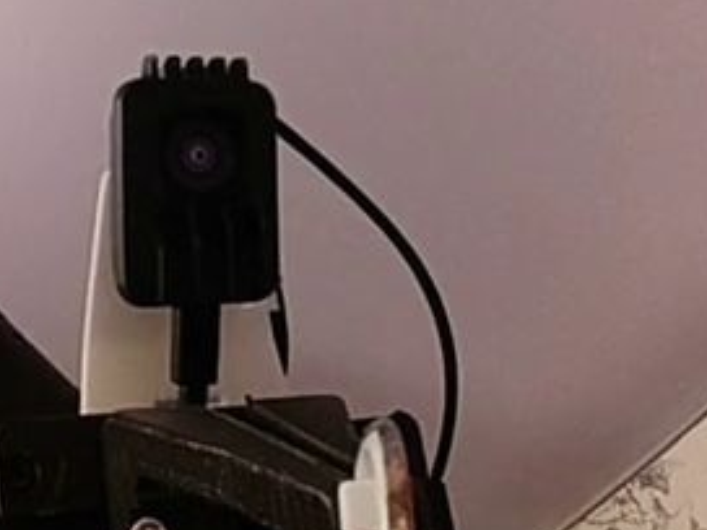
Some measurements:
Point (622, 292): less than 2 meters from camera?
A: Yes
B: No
A
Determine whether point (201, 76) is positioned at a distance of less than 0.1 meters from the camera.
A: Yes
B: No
B
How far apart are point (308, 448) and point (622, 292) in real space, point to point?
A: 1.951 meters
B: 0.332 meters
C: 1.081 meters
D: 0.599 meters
D
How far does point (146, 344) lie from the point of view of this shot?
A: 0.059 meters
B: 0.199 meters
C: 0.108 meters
B
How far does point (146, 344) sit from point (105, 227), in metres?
0.029 meters
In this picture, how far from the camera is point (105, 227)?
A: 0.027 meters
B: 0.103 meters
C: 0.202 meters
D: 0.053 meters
C
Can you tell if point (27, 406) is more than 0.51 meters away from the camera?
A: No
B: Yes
A
